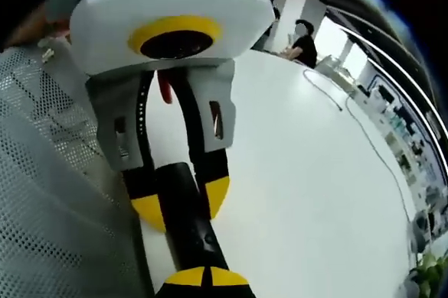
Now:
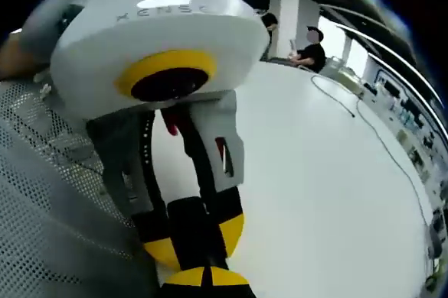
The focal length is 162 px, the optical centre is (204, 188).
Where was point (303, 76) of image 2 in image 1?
[296, 68]
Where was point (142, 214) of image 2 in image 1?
[132, 170]
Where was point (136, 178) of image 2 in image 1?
[130, 133]
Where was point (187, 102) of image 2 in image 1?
[186, 66]
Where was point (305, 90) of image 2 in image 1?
[296, 82]
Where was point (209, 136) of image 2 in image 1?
[203, 99]
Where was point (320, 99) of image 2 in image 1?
[310, 91]
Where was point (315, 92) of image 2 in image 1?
[305, 84]
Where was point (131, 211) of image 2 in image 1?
[121, 168]
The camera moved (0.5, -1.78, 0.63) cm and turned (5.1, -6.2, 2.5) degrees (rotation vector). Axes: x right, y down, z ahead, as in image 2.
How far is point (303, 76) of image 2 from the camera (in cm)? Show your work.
Match in image 1: (296, 68)
Lens distortion: too large to triangulate
Depth ≈ 51.4 cm
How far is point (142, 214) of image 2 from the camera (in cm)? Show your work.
Match in image 1: (132, 170)
Lens distortion: too large to triangulate
Depth ≈ 10.6 cm
